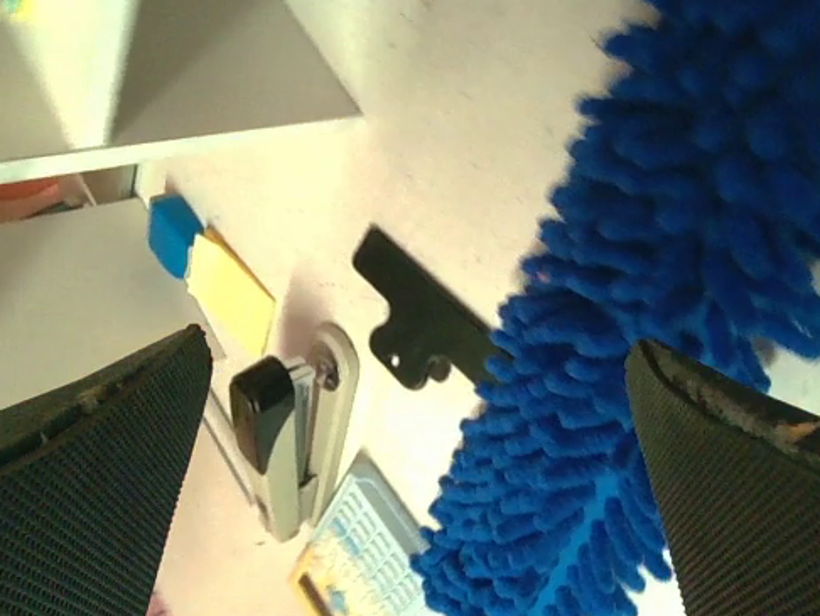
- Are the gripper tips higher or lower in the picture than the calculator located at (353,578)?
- In the picture, the gripper tips appear higher than the calculator located at (353,578).
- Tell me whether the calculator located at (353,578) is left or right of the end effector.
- Left, as far as I can tell.
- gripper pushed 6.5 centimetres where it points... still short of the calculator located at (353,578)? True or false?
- False.
